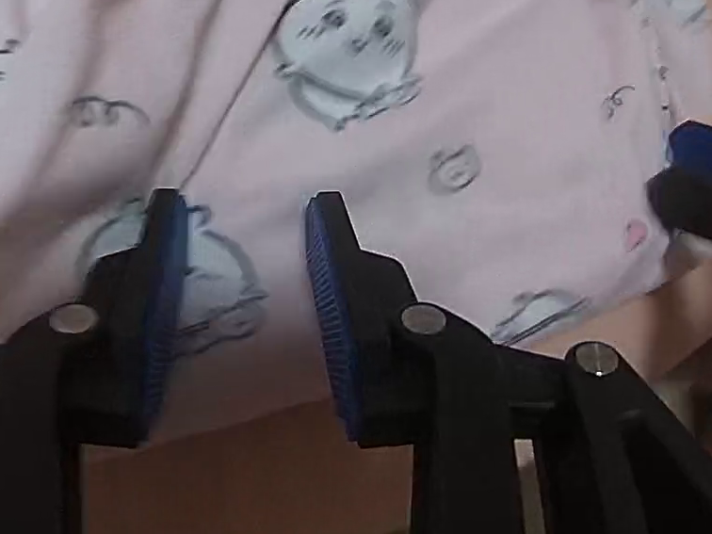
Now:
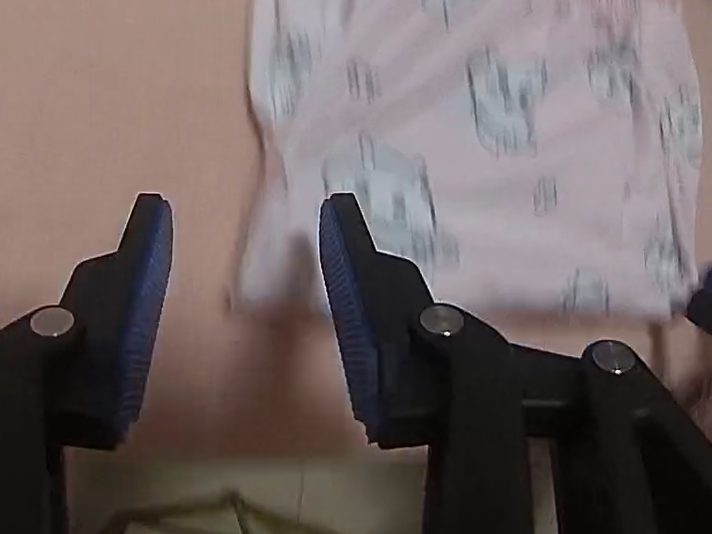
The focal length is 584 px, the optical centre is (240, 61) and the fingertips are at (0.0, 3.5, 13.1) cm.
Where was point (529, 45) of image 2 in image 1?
out of view
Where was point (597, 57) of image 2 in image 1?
out of view
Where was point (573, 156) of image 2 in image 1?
[496, 82]
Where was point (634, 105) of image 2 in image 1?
out of view
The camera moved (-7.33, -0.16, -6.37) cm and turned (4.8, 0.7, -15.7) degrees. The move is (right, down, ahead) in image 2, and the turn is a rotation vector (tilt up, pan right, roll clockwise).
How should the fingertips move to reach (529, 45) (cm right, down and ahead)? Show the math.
In image 1: out of view, so can't triangulate
Estimated depth ≈ 21.3 cm
Right of the camera ≈ 11.6 cm
Down from the camera ≈ -0.6 cm
Offset = (right, down, depth) − fingertips = (11.6, -0.6, 21.3) − (0.0, 3.5, 13.1) = (11.6, -4.1, 8.2) cm
Would closing now pinch that exact spot? no
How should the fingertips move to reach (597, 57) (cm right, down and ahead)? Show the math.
In image 1: out of view, so can't triangulate
Estimated depth ≈ 22.5 cm
Right of the camera ≈ 15.9 cm
Down from the camera ≈ -0.2 cm
Offset = (right, down, depth) − fingertips = (15.9, -0.2, 22.5) − (0.0, 3.5, 13.1) = (15.9, -3.7, 9.4) cm
Would closing now pinch that exact spot? no
